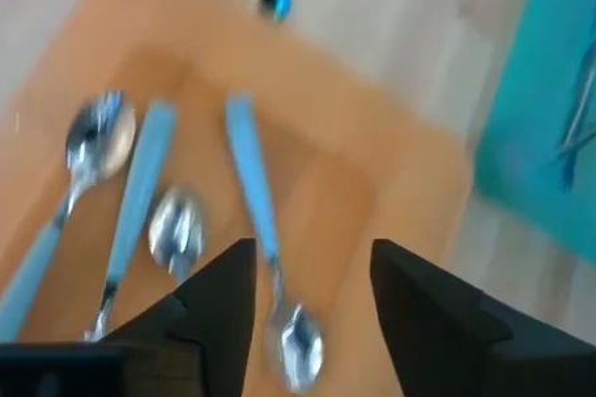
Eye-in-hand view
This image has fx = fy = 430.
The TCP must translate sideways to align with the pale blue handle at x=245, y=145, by 1 inch left.
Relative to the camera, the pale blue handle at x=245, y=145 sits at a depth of 9 inches.
